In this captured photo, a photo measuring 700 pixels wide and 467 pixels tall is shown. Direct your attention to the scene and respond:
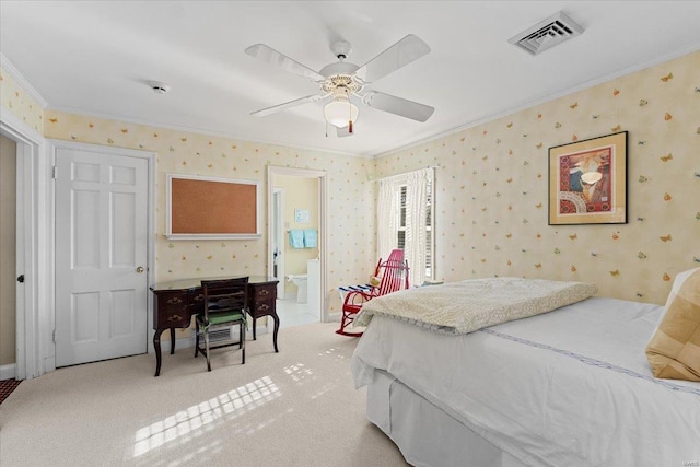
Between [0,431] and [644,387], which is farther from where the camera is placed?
[0,431]

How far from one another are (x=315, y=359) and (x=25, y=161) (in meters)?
3.22

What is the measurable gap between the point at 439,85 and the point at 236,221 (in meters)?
2.73

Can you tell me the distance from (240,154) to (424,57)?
2.66m

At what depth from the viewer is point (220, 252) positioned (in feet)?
13.3

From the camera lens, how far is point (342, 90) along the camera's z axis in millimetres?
2248

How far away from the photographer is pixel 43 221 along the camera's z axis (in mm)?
3094

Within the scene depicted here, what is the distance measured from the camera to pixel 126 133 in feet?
11.7

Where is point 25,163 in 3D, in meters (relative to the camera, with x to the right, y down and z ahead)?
(-2.88, -0.62, 3.01)

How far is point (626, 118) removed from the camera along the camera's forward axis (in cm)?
254

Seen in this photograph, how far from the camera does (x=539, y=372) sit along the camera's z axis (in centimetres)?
131

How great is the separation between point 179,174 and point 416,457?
356 centimetres

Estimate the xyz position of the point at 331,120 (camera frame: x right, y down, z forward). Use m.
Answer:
(-0.12, -0.75, 2.25)

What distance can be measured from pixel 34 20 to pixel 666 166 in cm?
409

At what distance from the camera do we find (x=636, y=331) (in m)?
1.61

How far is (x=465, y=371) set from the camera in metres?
1.58

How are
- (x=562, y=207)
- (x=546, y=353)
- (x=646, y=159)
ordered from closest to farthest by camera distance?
(x=546, y=353) → (x=646, y=159) → (x=562, y=207)

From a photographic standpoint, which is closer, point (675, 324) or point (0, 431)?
point (675, 324)

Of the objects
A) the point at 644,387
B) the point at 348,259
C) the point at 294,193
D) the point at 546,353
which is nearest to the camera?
the point at 644,387

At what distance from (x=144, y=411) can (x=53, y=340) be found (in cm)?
154

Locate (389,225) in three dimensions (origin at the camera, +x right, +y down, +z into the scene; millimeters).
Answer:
(582, -112, 4934)

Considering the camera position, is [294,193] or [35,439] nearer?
[35,439]

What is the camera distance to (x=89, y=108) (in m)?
3.31
